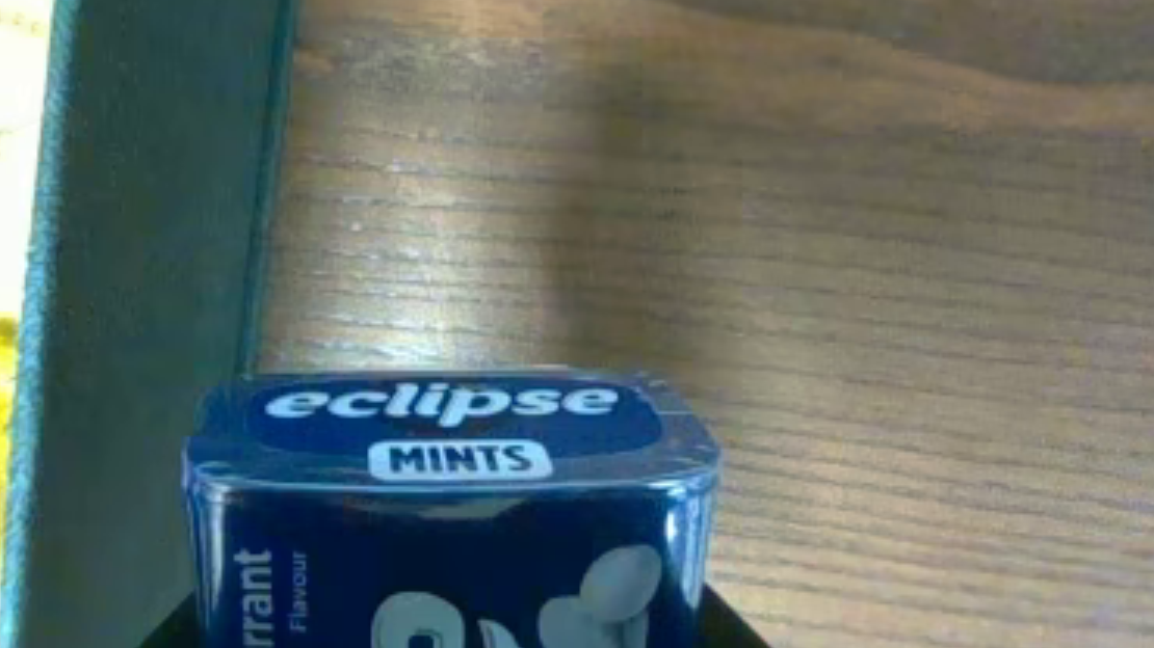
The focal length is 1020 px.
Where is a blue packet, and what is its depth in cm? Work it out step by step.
Position in the image: (453, 518)
Endpoints: (204, 615), (693, 615)
Span in pixels = 693 − 204 = 489 px
True span ≈ 3.5 cm
Distance = focal length × true span ÷ span in pixels = 1020 × 3.5 ÷ 489 = 7.3 cm
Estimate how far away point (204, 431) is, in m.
0.076
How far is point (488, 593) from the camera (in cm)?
7.0
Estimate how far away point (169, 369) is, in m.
0.133
